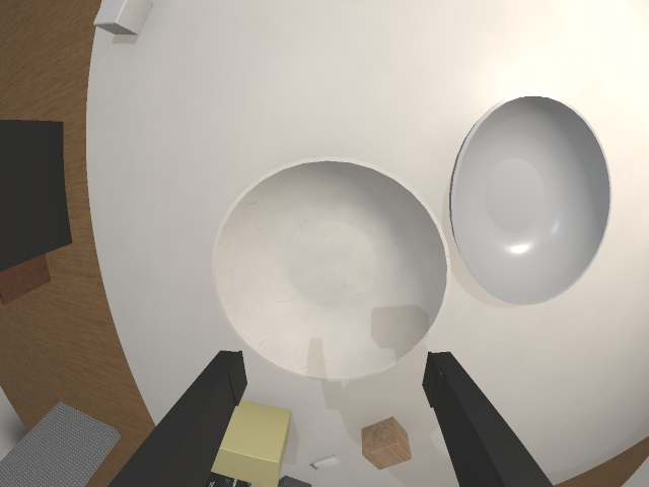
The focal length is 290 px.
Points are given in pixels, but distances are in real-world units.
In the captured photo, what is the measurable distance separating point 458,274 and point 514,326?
100mm

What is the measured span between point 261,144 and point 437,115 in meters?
0.151

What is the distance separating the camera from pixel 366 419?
0.303 metres

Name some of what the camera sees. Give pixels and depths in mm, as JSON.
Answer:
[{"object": "plug", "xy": [326, 462], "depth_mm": 320}, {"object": "bowl", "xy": [529, 198], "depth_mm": 221}, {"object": "cube", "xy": [385, 443], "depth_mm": 265}, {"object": "box", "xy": [255, 443], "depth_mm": 248}]

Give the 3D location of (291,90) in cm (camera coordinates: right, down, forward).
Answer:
(-2.7, -12.7, 22.0)

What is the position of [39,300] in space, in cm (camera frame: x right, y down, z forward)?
(-181.8, 36.5, 120.9)

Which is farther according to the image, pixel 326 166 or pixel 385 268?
pixel 385 268

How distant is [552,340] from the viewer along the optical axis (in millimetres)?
260

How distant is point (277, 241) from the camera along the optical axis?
24.8 cm

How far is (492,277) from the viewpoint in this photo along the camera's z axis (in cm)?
21.5

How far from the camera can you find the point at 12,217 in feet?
2.283

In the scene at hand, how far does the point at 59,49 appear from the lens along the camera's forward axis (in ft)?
2.668

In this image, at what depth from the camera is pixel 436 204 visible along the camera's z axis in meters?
0.235

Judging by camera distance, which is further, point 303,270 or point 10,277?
point 10,277

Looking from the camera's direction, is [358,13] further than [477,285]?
No

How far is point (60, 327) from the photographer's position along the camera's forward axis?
4.047ft

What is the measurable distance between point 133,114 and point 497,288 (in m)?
0.373

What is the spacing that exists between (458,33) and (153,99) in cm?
29.0
